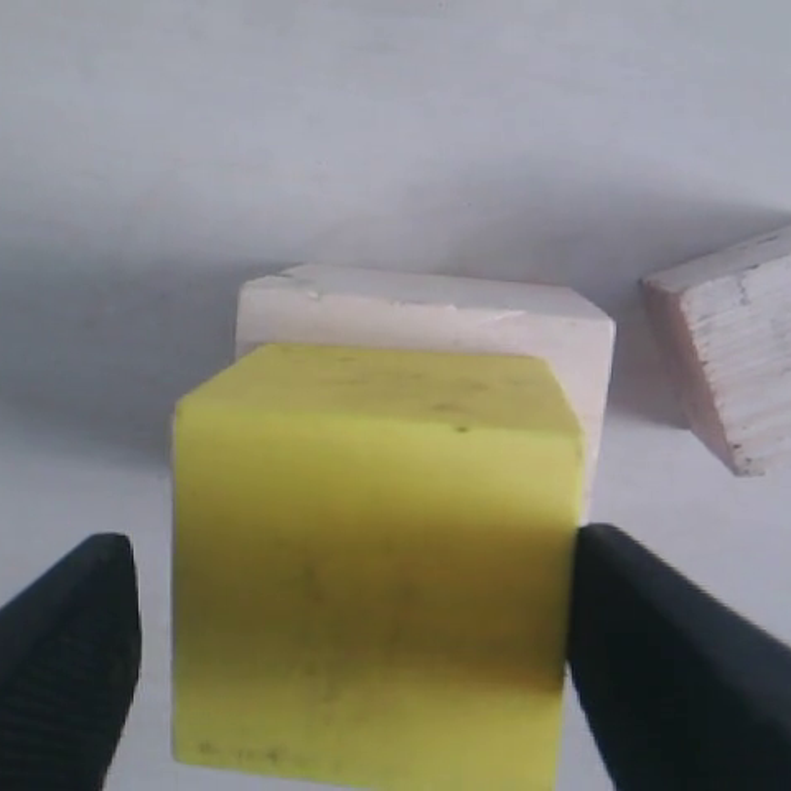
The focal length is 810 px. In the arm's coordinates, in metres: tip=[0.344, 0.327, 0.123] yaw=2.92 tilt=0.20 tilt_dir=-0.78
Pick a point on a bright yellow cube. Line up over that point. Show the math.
Bright yellow cube: pixel (379, 503)
Where the gripper would land: (353, 586)
Gap right in the picture ≈ 0.003 m
Gap up in the picture ≈ 0.013 m
Picture right, in the arm's axes = (cos(yaw), sin(yaw)) = (cos(2.92), sin(2.92)) = (-0.976, 0.220)
Picture up, in the arm's axes = (-sin(yaw), cos(yaw)) = (-0.220, -0.976)
Move = gap right × picture right + gap up × picture up = 0.003 × (-0.976, 0.220) + 0.013 × (-0.220, -0.976) = (-0.006, -0.012) m
New position = tip + move = (0.344, 0.327) + (-0.006, -0.012) = (0.338, 0.315) m
Distance to move = √((-0.006)² + (-0.012)²) = 0.013 m
Already lined up (within 0.02 m)? 0.013 < 0.02, so yes
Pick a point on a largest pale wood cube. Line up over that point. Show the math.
Largest pale wood cube: pixel (763, 322)
Where the gripper would land: (353, 586)
Gap right in the picture ≈ 0.083 m
Gap up in the picture ≈ 0.027 m
Picture right, in the arm's axes = (cos(yaw), sin(yaw)) = (cos(2.92), sin(2.92)) = (-0.976, 0.220)
Picture up, in the arm's axes = (-sin(yaw), cos(yaw)) = (-0.220, -0.976)
Move = gap right × picture right + gap up × picture up = 0.083 × (-0.976, 0.220) + 0.027 × (-0.220, -0.976) = (-0.087, -0.008) m
New position = tip + move = (0.344, 0.327) + (-0.087, -0.008) = (0.257, 0.319) m
Distance to move = √((-0.087)² + (-0.008)²) = 0.087 m
Already lined up (within 0.02 m)? 0.087 ≥ 0.02, so no
